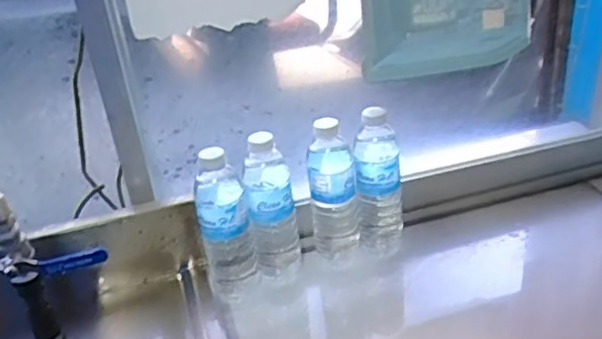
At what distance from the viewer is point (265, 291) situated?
0.826 m

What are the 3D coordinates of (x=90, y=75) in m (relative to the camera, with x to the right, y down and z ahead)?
(-0.239, -0.106, 0.721)

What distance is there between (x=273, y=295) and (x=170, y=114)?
272 millimetres

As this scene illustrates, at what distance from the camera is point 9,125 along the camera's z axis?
29.28 inches

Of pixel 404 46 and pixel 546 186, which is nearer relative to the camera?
pixel 404 46

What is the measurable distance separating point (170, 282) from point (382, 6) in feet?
1.403

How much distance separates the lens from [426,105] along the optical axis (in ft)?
2.867

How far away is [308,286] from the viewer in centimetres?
86.6

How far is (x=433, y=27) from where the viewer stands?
793 mm

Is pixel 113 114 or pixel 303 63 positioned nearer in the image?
pixel 113 114

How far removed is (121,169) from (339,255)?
304 mm

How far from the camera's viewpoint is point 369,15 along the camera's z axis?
76.5 cm

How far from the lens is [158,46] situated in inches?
28.32

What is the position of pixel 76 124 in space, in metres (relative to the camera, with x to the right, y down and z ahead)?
(-0.268, -0.054, 0.759)

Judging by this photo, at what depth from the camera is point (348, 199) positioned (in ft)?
2.589

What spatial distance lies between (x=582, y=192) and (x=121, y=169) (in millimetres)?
676

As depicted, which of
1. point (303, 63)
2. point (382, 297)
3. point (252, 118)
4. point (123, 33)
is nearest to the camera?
point (123, 33)

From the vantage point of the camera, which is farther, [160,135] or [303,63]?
[303,63]

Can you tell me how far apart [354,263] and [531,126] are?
1.436 feet

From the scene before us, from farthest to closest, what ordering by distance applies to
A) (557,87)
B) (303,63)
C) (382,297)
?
(303,63) → (557,87) → (382,297)

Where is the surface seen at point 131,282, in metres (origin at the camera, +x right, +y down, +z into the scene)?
(-0.217, 0.145, 0.813)

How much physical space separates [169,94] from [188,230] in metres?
0.168

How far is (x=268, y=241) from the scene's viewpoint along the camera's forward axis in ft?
2.643
